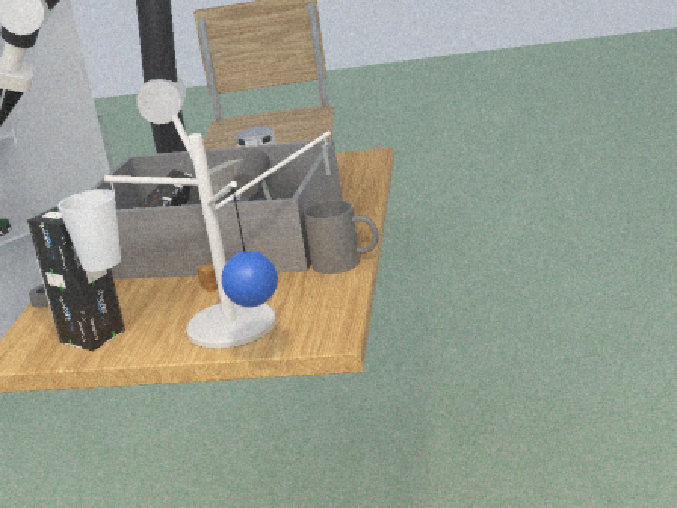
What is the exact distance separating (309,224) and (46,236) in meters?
0.400

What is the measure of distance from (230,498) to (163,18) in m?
1.068

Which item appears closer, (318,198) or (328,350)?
(328,350)

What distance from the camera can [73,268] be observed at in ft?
4.483

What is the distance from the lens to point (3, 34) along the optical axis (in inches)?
73.57

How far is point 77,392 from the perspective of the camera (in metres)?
2.809

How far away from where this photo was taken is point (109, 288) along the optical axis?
4.684 ft

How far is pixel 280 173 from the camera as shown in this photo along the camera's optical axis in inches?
72.27

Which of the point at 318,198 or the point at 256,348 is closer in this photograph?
the point at 256,348

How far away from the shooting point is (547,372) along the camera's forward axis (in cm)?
260.2

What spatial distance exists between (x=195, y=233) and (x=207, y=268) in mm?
67

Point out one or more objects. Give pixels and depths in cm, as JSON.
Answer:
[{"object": "mug", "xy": [336, 236], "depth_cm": 153.4}, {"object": "cup", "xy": [92, 227], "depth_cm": 128.2}, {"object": "cylinder", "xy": [251, 170], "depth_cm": 168.2}, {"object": "ball", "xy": [250, 278], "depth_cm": 117.9}]

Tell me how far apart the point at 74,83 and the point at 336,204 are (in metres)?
1.396

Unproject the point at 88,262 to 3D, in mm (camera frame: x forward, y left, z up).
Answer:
(1308, 330, -11)

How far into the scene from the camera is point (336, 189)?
1.800 metres

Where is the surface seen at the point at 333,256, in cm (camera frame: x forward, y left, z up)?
(154.6, 0.8, -0.4)

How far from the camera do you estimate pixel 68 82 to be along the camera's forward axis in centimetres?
273.6
